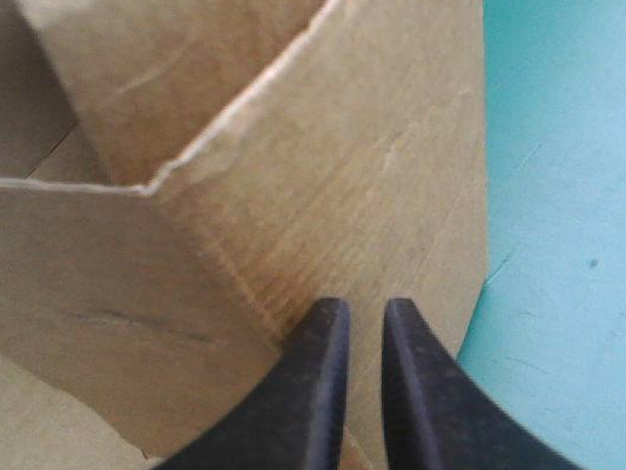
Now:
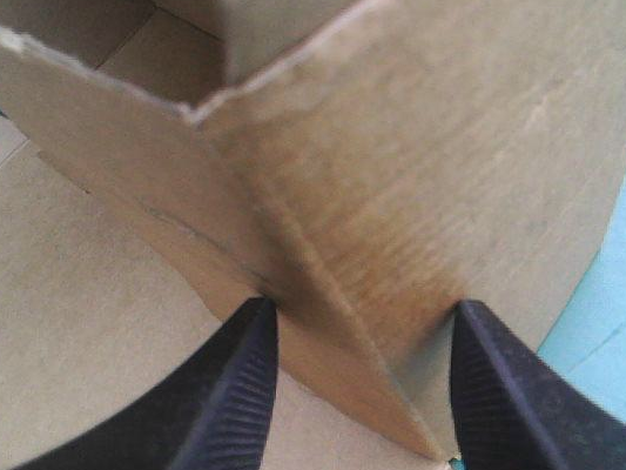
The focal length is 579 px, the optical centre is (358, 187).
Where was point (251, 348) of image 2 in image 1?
on the gripper
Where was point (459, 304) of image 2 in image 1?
on the gripper
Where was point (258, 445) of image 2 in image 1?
on the gripper
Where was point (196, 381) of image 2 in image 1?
on the gripper
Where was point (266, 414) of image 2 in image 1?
on the gripper
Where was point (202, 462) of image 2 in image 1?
on the gripper
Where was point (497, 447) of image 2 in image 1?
on the gripper
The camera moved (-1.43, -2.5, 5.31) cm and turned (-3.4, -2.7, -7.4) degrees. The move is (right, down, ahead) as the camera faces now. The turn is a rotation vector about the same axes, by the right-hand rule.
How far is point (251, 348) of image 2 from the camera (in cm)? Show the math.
Match in image 1: it moves with the camera, so can't triangulate
Estimated depth ≈ 9.6 cm
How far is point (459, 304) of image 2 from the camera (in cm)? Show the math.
Match in image 1: it moves with the camera, so can't triangulate
Estimated depth ≈ 11.6 cm
